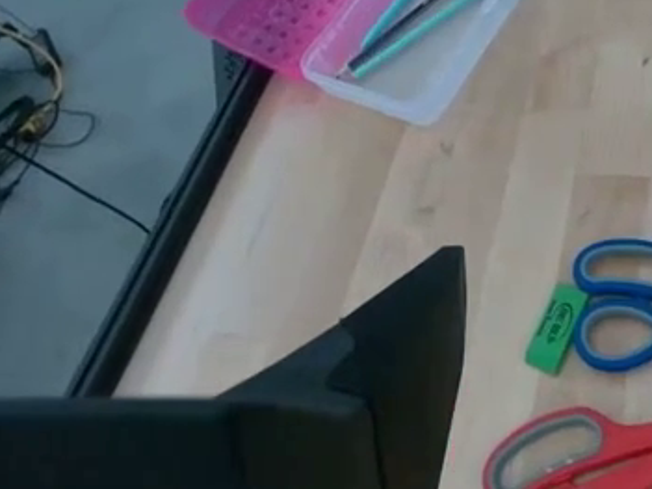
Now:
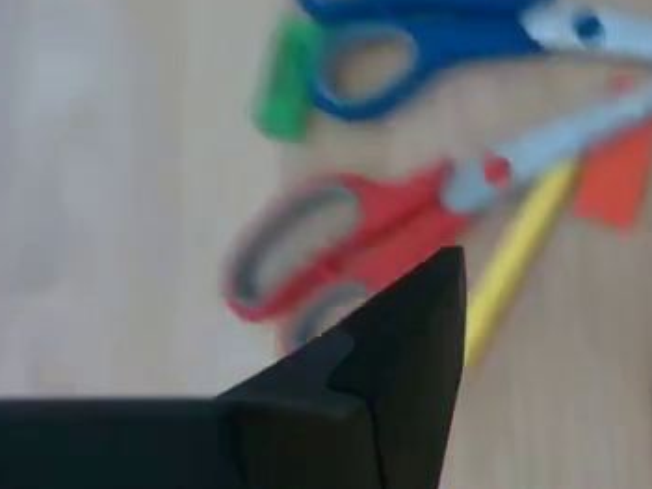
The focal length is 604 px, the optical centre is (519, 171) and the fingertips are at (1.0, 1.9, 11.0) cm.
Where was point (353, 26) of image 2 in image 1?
[610, 303]
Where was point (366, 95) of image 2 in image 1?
[615, 356]
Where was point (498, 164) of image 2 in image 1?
out of view
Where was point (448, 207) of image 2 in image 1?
out of view
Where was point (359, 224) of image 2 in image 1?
[598, 449]
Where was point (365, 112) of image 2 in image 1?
[612, 368]
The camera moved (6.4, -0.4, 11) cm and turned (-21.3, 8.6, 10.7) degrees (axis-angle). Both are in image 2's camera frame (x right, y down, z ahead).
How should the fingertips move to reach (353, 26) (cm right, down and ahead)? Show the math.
Match in image 1: (610, 303)
Lens distortion: small
With the camera's turn undone = (610, 303) rotated by (21.3, -8.6, -10.7) degrees = (519, 66)
Parallax in x = 519 - 353 = 166 px
Pixels from centre = 519 - 519 = 0 px
Depth = (focal length * move right - pixels from centre * move ahead) / parallax = (604 * 6.4 - 0 * 11) / 166 = (3865.6 - 0) / 166 = 3865.6 / 166 = 23.3 cm
Right of the camera = (x - centre x) * depth / focal length = (353 - 519) * 23.3 / 604 = -6.4 cm
Down from the camera = (y - centre y) * depth / focal length = (26 - 171) * 23.3 / 604 = -5.6 cm
Offset = (right, down, depth) - fingertips = (-6.4, -5.6, 23.3) - (1.0, 1.9, 11.0) = (-7.4, -7.5, 12.3) cm
Between the fingers? no
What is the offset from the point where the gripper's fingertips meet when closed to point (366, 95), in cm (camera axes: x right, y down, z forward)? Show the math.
Match in image 1: (615, 356)
Lens distortion: small
With the camera's turn undone = (615, 356) rotated by (21.3, -8.6, -10.7) degrees = (532, 114)
Parallax in x = 532 - 366 = 166 px
Pixels from centre = 532 - 519 = 13 px
Depth = (focal length * move right - pixels from centre * move ahead) / parallax = (604 * 6.4 - 13 * 11) / 166 = (3865.6 - 143) / 166 = 3722.6 / 166 = 22.4 cm
Right of the camera = (x - centre x) * depth / focal length = (366 - 519) * 22.4 / 604 = -5.7 cm
Down from the camera = (y - centre y) * depth / focal length = (95 - 171) * 22.4 / 604 = -2.8 cm
Offset = (right, down, depth) - fingertips = (-5.7, -2.8, 22.4) - (1.0, 1.9, 11.0) = (-6.7, -4.7, 11.4) cm
Between the fingers? no
